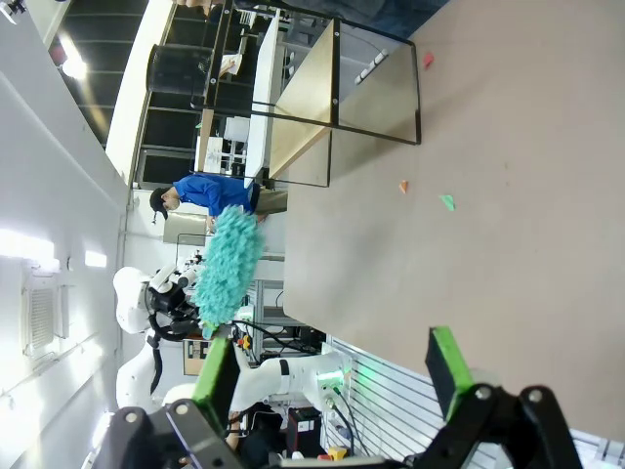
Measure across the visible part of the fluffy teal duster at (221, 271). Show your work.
Physical size ≈ 8.8 cm
Endpoints: (205, 266), (251, 281)
Size in pixels = √((251 - 205)² + (281 - 266)²) = 48 px
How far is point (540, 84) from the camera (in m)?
0.31
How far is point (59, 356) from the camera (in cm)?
265.5
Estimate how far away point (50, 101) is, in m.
2.09
